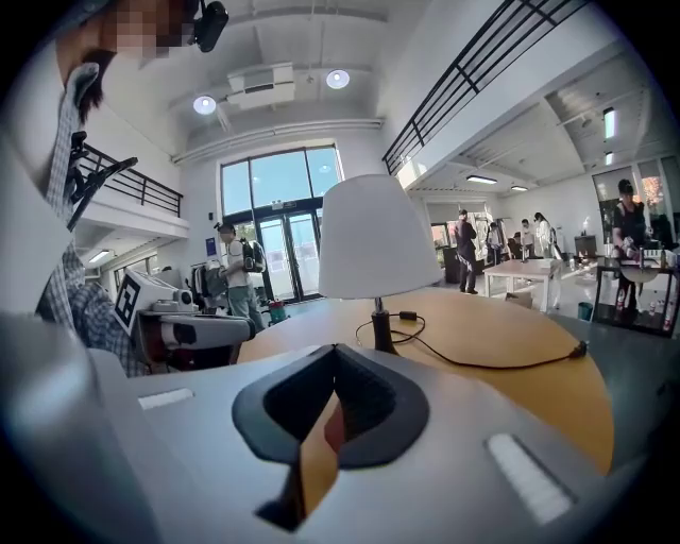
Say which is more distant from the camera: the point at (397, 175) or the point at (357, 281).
the point at (397, 175)
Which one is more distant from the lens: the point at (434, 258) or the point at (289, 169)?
the point at (289, 169)
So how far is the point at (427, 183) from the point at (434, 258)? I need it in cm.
roughly 421 cm
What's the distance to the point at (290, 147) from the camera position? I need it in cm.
roughly 377 cm
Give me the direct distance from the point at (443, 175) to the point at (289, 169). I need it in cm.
roughly 384 cm
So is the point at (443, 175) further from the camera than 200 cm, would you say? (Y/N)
Y
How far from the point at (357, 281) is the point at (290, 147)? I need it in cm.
roughly 513 cm
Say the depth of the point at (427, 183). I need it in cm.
roughly 331 cm
